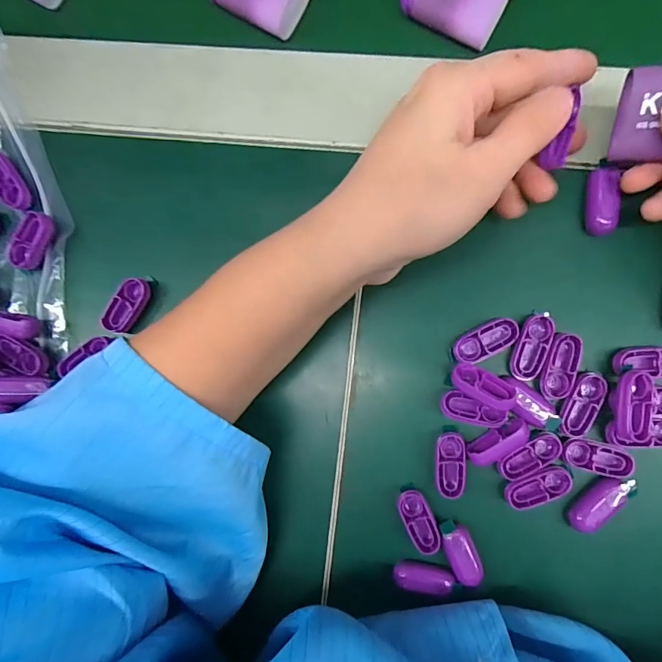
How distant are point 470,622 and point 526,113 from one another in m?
0.224

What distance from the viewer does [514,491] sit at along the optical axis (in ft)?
0.683

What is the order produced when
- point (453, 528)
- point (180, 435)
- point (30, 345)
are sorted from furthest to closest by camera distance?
point (30, 345) → point (453, 528) → point (180, 435)

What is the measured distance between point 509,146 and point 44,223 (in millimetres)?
247

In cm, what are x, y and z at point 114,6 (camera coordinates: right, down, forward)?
(-12.6, -19.0, 29.3)

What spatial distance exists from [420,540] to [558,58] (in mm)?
231

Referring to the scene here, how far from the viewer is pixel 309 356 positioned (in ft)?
0.783

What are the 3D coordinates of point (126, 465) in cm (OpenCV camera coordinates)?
(-8.4, 5.8, 18.4)

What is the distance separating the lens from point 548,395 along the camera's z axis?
21.1 cm

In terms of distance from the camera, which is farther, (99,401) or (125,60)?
(125,60)

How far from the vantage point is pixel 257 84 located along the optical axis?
0.254m

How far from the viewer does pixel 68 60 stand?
25.5cm

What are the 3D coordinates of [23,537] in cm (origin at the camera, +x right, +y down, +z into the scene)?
(-11.2, 7.8, 16.3)

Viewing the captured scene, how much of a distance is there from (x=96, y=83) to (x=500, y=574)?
0.345m

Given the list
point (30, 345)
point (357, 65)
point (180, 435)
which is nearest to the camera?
point (180, 435)

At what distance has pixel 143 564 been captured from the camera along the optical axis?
187 millimetres

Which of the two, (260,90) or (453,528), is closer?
(453,528)

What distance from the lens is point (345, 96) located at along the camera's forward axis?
0.244m

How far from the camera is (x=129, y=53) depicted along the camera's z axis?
0.846 ft

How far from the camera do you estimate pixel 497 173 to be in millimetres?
169

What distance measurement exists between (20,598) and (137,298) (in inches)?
5.93

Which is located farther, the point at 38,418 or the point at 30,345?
the point at 30,345
